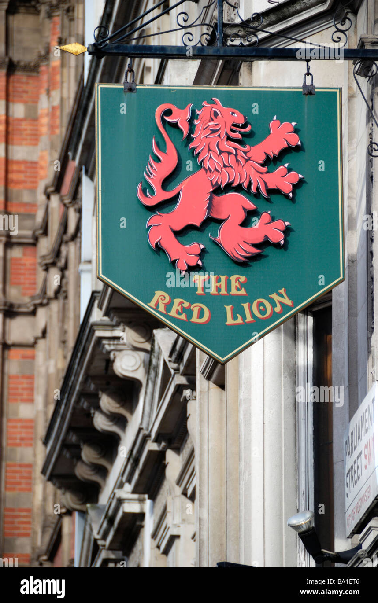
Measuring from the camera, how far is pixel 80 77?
50375mm

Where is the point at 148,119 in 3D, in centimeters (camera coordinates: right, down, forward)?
(-25, -111, 1656)

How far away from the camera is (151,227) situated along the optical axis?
636 inches

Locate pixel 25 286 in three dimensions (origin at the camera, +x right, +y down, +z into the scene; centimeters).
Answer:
(-434, -39, 7163)

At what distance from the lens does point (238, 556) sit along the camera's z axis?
2081 cm

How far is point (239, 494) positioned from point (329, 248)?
477cm

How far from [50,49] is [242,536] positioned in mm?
48728

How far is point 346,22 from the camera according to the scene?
61.9ft

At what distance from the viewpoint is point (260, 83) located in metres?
21.2

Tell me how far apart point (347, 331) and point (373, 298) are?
1.30 metres

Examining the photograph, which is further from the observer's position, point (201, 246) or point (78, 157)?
point (78, 157)

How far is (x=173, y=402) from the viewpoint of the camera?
29797 mm

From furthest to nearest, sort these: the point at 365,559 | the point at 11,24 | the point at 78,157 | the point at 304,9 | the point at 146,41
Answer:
the point at 11,24 → the point at 78,157 → the point at 146,41 → the point at 304,9 → the point at 365,559

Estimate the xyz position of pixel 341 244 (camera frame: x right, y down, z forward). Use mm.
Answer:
(904, -338, 16000)

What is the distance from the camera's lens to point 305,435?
19281 mm

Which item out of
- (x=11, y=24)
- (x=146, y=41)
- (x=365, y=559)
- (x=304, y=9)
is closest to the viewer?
(x=365, y=559)

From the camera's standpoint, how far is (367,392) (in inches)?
646

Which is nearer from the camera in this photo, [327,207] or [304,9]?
[327,207]

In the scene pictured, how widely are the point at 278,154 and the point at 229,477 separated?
5.76 meters

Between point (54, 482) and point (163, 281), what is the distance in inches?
1408

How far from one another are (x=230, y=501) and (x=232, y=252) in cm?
589

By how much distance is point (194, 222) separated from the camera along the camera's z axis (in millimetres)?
16094

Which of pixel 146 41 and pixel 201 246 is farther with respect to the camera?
pixel 146 41
